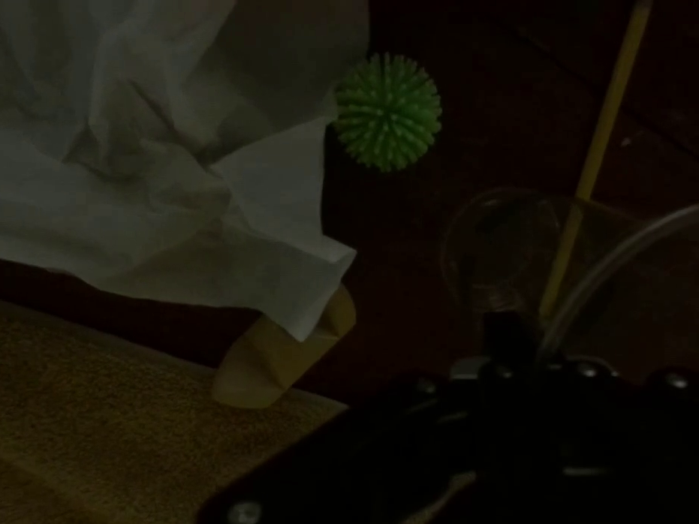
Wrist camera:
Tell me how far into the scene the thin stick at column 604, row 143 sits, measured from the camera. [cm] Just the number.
23.9
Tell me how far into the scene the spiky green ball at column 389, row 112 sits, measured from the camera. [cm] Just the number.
18.4
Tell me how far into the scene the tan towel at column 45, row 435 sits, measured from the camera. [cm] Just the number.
23.0
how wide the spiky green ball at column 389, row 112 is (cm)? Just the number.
3.8
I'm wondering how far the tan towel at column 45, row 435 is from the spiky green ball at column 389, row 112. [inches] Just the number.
7.7
